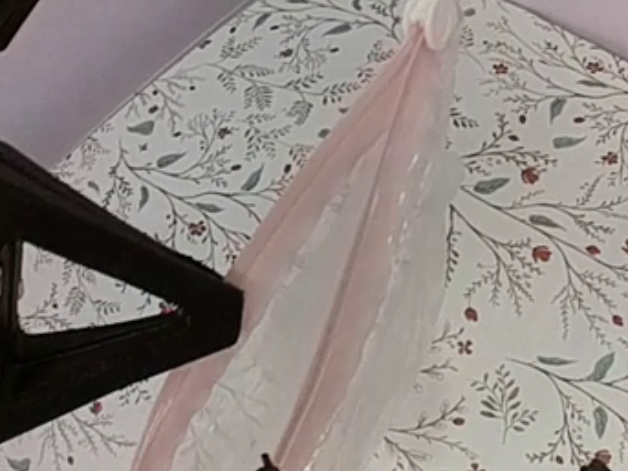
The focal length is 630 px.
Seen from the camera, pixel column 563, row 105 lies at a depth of 52.5 centimetres.
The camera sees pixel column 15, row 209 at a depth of 11.9 centimetres.
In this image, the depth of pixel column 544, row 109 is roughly 52.9 centimetres.
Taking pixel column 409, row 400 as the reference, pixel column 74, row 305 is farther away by 10.7 centimetres.
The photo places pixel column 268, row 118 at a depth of 59.4 centimetres.
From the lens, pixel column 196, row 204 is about 56.2 centimetres away.
